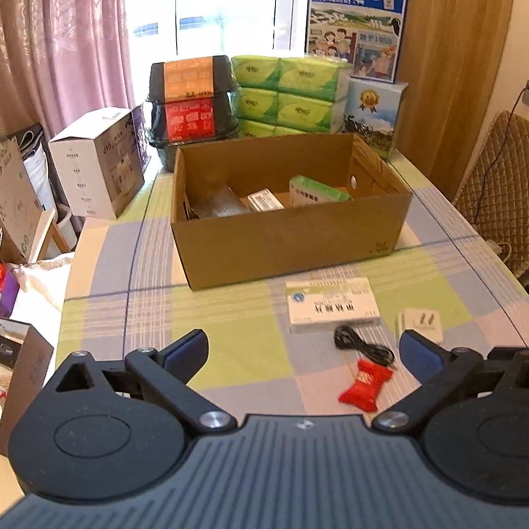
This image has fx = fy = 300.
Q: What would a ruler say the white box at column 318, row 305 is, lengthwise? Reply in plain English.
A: It's about 12.1 cm long.
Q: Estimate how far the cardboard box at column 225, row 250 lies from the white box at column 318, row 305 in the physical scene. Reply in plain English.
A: Looks like 14.2 cm.
